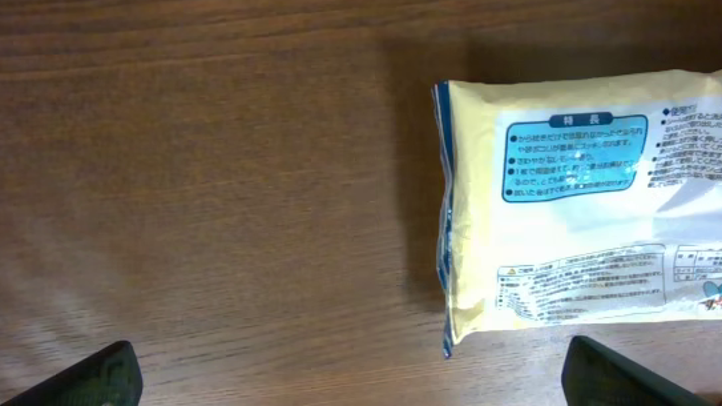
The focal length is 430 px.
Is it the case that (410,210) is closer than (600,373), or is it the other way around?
(600,373)

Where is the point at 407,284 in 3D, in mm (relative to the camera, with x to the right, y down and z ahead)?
(25, 43, 229)

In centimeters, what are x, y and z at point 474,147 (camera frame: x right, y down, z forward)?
(4.6, -2.3, 17.8)

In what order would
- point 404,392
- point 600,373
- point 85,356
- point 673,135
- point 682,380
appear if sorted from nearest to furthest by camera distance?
point 600,373 → point 673,135 → point 85,356 → point 404,392 → point 682,380

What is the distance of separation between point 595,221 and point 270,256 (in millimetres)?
154

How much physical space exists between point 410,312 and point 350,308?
1.31 inches

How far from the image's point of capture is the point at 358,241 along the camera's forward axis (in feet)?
0.709

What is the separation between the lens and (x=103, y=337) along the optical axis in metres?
0.223

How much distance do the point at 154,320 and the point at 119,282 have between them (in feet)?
0.089

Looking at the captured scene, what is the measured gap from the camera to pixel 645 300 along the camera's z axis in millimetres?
216

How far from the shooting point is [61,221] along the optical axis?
19.7 centimetres

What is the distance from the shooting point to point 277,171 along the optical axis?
0.198m

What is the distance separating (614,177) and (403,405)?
176mm

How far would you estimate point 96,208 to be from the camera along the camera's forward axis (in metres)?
0.196

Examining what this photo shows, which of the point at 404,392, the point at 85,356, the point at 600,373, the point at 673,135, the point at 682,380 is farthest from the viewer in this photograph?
the point at 682,380

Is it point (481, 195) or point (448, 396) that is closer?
point (481, 195)

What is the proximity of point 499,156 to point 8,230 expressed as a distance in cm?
22.3

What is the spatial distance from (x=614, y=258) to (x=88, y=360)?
219mm

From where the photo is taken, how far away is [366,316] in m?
0.234

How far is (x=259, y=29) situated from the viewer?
0.175 m

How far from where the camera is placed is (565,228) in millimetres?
197

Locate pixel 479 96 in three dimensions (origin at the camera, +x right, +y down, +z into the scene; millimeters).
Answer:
(48, -43, 175)

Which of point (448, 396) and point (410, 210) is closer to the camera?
point (410, 210)
